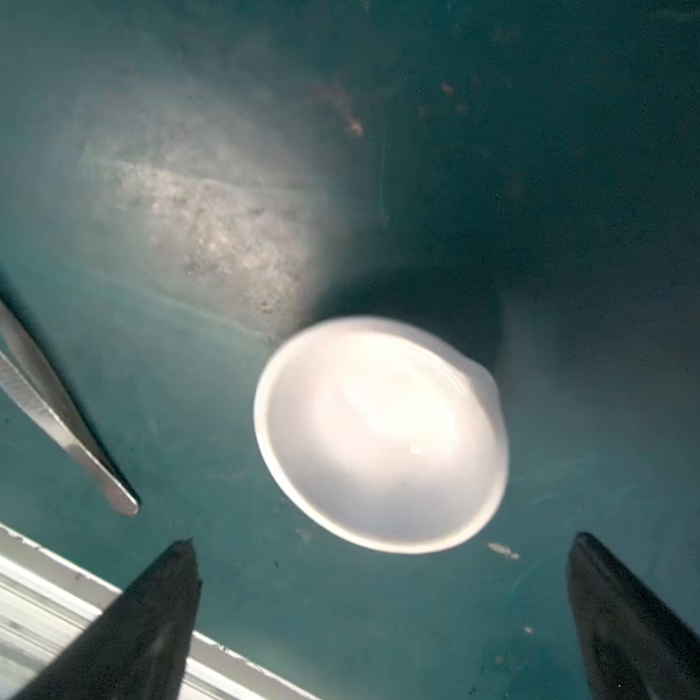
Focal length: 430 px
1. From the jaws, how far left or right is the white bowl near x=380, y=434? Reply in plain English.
That's 0.003 metres to the right.
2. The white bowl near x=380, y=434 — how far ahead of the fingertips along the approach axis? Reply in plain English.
Roughly 0.039 metres ahead of the tips.
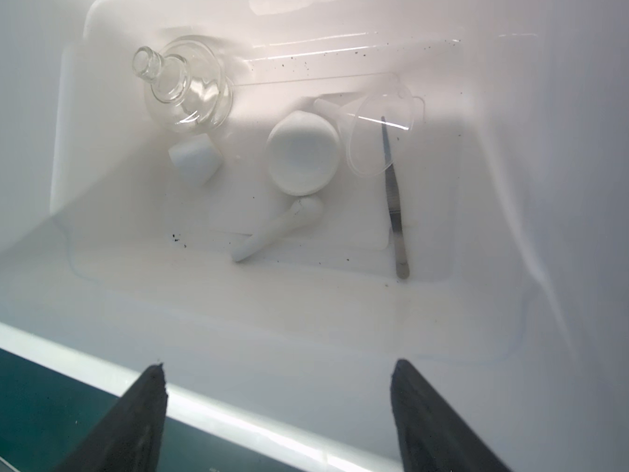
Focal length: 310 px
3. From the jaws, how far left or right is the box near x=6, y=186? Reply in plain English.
That's 0.176 metres to the left.
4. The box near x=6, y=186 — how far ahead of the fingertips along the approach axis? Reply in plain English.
Roughly 0.132 metres ahead of the tips.
